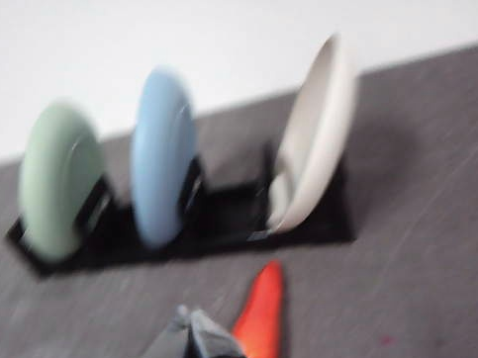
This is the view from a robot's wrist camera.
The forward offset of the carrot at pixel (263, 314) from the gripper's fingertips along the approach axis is 8.5 inches.
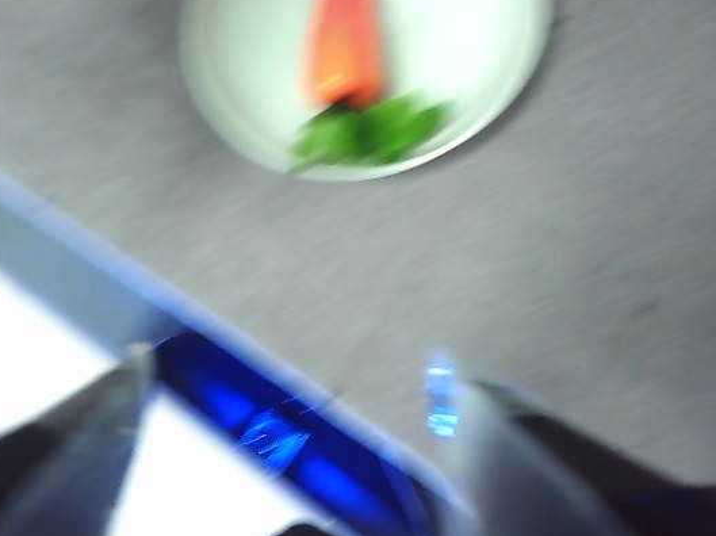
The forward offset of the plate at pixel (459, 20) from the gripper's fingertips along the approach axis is 10.2 inches.
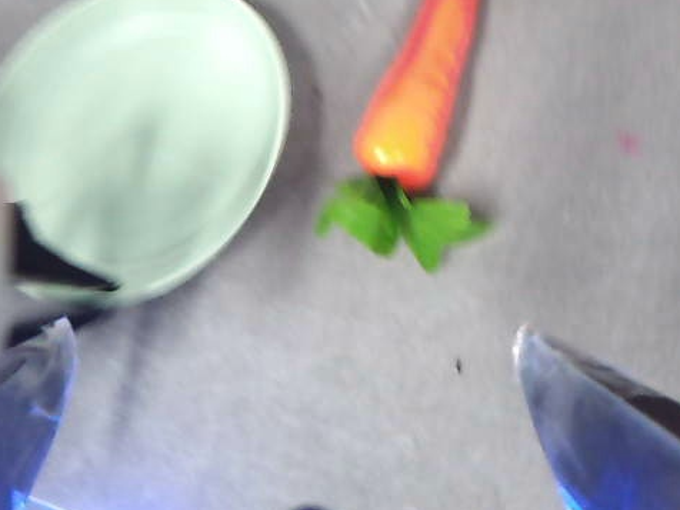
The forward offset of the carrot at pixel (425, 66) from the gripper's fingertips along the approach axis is 7.9 inches.
